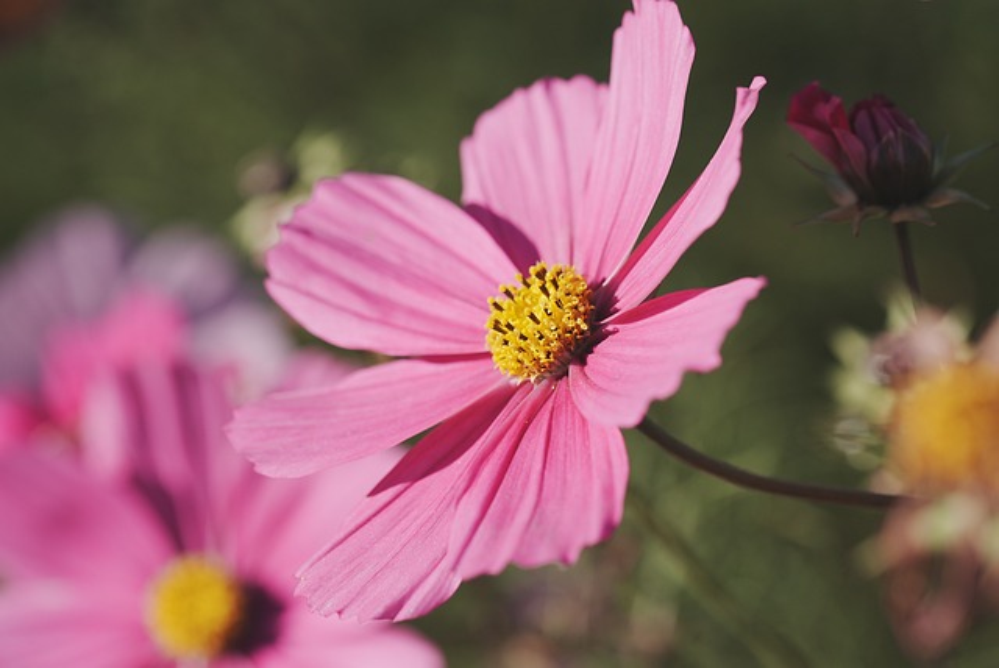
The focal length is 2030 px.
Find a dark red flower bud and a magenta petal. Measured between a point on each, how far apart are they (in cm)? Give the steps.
Dark red flower bud: at (874, 158), depth ≈ 24.0 cm
Magenta petal: at (356, 414), depth ≈ 25.9 cm
Difference in the image plane ≈ 7.0 cm
Depth difference = 25.9 - 24.0 = 1.9 cm
Straight-line distance = √(difference in the image plane² + depth difference²) = √(7.0² + 1.9²) = 7.3 cm
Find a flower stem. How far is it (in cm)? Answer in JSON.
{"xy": [760, 479], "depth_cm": 22.6}
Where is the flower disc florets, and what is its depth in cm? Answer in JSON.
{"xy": [539, 322], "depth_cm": 25.4}
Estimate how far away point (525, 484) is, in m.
0.230
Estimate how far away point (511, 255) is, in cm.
27.5
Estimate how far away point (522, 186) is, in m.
0.275
